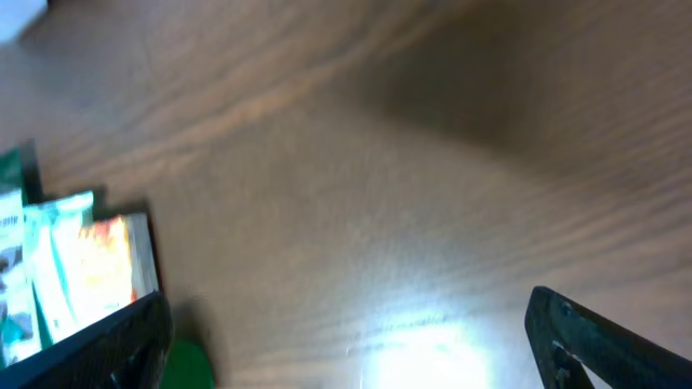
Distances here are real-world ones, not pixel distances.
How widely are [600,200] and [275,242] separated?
0.192m

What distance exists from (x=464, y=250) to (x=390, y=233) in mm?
43

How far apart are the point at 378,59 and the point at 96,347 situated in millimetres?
200

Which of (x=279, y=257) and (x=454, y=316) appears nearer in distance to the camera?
(x=454, y=316)

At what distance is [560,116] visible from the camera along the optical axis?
0.183 meters

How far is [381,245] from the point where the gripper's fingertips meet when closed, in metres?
0.125

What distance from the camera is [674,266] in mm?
168

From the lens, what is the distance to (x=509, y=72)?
0.192 metres

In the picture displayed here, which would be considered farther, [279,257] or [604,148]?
[279,257]

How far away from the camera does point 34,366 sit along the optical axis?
0.194ft

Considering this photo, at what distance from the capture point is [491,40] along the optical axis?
0.194m

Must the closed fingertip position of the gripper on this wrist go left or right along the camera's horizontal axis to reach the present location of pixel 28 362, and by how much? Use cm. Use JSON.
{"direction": "left", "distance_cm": 5.4}

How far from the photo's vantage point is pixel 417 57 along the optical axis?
20.8 centimetres

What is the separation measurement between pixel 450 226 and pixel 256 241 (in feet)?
0.433

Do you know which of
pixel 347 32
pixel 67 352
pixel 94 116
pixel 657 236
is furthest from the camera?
pixel 94 116

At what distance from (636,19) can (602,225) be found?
0.103 metres

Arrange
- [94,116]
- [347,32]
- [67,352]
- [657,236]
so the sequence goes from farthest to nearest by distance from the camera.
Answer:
[94,116] → [347,32] → [657,236] → [67,352]

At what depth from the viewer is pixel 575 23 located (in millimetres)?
181

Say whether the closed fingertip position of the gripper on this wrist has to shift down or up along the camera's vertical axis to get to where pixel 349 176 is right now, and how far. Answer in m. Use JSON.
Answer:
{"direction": "up", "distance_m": 0.045}

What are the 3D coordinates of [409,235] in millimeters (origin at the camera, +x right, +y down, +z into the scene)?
(40, 25, 211)

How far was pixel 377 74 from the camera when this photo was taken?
0.217 meters

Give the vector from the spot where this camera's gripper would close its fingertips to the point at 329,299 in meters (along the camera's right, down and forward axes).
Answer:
(-0.009, 0.035, 0.134)

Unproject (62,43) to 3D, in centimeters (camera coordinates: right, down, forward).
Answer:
(-25.8, -13.7, 31.9)

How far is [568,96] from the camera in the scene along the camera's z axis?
0.182 meters

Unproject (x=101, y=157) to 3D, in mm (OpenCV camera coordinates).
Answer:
(-210, -31, 302)

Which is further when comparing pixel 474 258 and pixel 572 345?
pixel 474 258
